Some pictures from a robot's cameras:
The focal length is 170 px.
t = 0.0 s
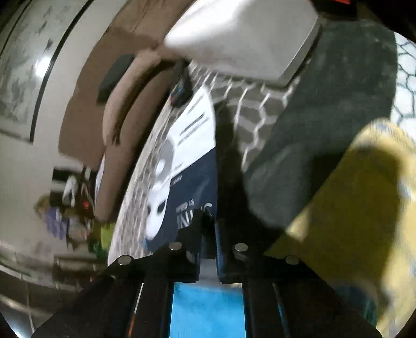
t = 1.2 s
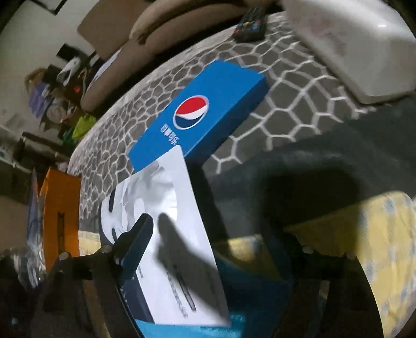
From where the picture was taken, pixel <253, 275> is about 10 centimetres away.
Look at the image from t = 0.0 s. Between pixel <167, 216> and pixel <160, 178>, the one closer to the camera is pixel <167, 216>.
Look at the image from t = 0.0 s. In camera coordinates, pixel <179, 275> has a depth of 6 centimetres.
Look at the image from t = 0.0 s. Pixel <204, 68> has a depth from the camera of 26 centimetres.
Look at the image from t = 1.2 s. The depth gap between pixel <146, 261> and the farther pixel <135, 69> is 54 centimetres.
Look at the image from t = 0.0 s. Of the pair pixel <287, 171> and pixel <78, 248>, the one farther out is pixel <78, 248>.
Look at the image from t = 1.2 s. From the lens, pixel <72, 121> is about 93 centimetres away.
